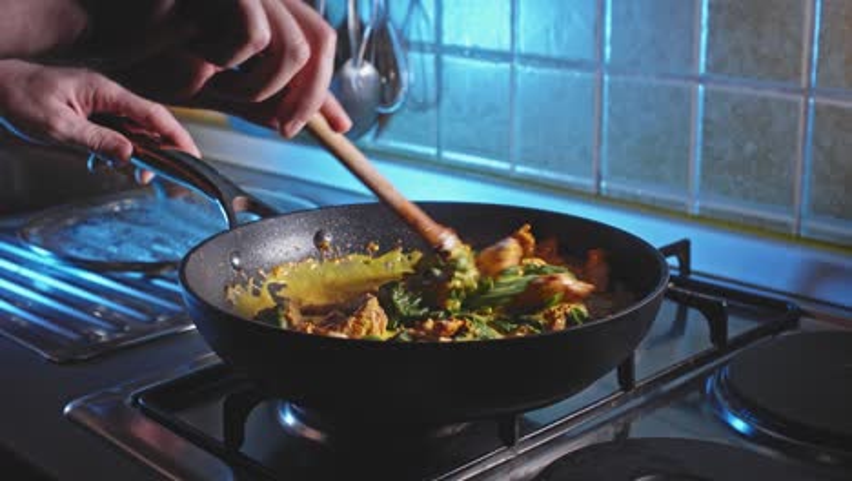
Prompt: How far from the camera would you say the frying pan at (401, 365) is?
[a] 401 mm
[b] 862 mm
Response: [b] 862 mm

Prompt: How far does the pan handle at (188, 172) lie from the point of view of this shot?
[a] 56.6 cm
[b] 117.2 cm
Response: [b] 117.2 cm

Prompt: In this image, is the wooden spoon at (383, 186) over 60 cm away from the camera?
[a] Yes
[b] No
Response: [a] Yes

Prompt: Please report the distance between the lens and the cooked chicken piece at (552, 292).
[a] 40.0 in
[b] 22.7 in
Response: [a] 40.0 in

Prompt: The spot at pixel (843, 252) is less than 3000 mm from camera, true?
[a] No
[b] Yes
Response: [b] Yes

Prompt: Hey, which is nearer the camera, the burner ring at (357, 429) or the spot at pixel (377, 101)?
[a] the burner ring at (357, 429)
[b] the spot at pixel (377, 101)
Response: [a] the burner ring at (357, 429)

